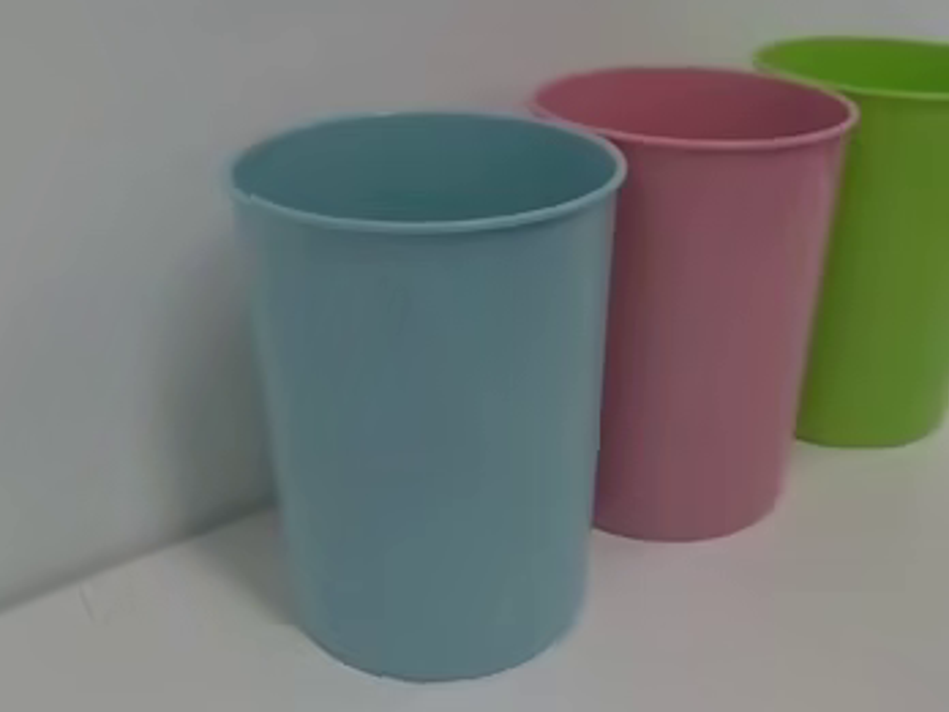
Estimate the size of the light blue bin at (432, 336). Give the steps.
Real size: about 26.7 cm
Edge pixels: (428, 113), (428, 677)
Size in the image = 677 - 113 = 564 px
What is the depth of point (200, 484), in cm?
59.1
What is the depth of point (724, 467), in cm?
57.8
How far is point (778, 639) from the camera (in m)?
0.528
